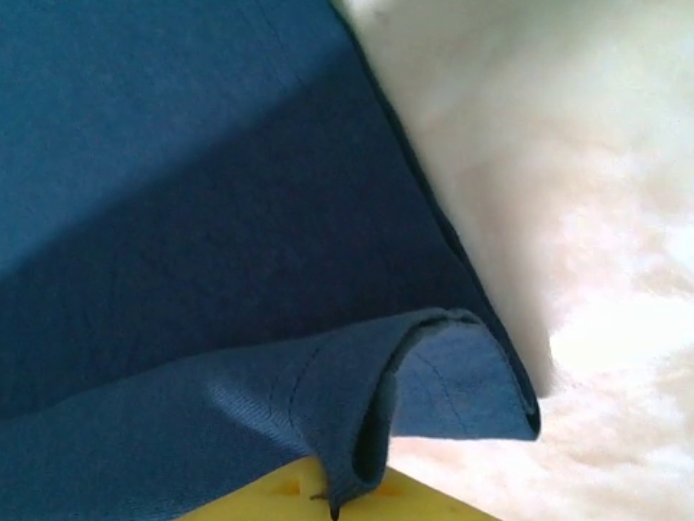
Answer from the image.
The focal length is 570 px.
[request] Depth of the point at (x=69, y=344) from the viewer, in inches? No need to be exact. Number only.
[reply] 11
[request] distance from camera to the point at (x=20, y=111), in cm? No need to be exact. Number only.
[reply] 22
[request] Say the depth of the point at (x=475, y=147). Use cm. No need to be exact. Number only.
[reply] 15
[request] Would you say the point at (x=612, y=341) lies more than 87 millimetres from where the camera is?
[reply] Yes
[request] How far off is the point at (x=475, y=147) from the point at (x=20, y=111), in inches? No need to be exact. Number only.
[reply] 7
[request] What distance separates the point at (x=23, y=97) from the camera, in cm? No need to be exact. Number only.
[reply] 21
